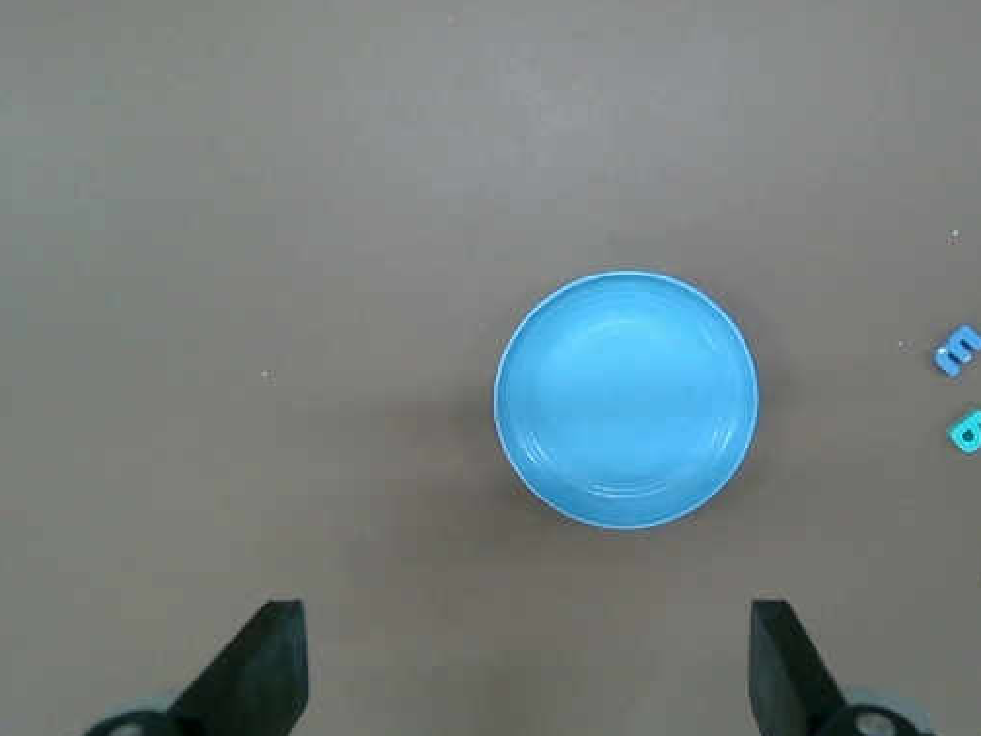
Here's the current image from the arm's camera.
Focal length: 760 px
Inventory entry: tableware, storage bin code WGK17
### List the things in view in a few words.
Blue plate, two letter-shaped pieces, dark gripper fingers

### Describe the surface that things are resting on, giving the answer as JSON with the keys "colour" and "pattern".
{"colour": "grey-brown", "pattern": "plain"}

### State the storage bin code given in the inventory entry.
The storage bin code is WGK17.

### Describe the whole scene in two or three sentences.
A round blue plate sits empty on a plain grey-brown surface. Two small letter-shaped pieces, one blue and one teal, are at the right edge, partly cut off by the frame. The dark fingers of a gripper show at the bottom left and bottom right.

### need to line the fingers up with the blue plate near column 625, row 400, which way, left or right?
right

